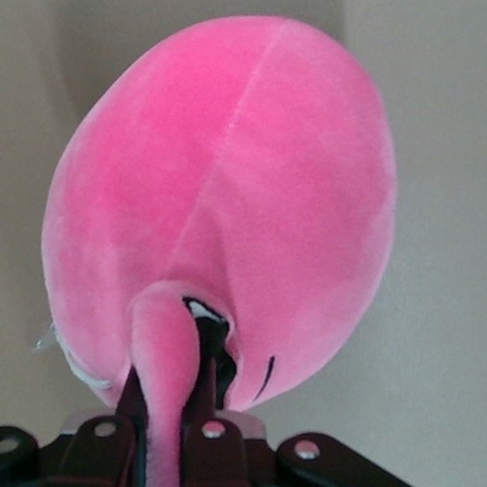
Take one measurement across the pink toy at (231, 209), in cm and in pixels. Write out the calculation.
True size ≈ 14.2 cm
Edges: (85, 380), (357, 63)
Apparent size = √((357 - 85)² + (380 - 63)²) = 418 px
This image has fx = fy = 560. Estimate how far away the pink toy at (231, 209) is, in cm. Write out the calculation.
Distance from the camera = focal length × true size / apparent size = 560 × 14.2 / 418 = 19.0 cm
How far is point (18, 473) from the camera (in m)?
0.107
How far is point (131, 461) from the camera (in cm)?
11.4
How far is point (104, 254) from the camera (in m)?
0.170
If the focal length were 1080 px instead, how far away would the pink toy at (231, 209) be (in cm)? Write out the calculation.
Distance from the camera = focal length × true size / apparent size = 1080 × 14.2 / 418 = 36.7 cm
